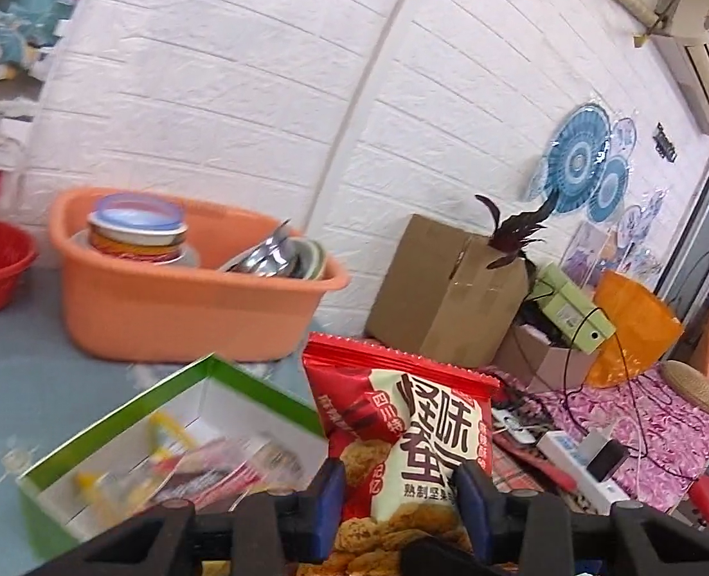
Query: Does pixel 481,231 appear deeper in the image than pixel 405,69?
Result: Yes
Query: please estimate depth for pixel 510,247
Roughly is fine.
Result: 33 inches
Query: I need the actual distance from pixel 223,449 to pixel 517,275, not the on-screen one. Roughly is fine.
Result: 30 inches
Query: which is nearer, pixel 705,344 or pixel 517,275
Result: Pixel 517,275
Query: Determine the distance from pixel 510,247 to pixel 405,69. Roughly is fine.
Result: 15 inches
Query: What depth would a depth sensor at the camera report for pixel 385,364? Roughly is fine.
Result: 6 inches
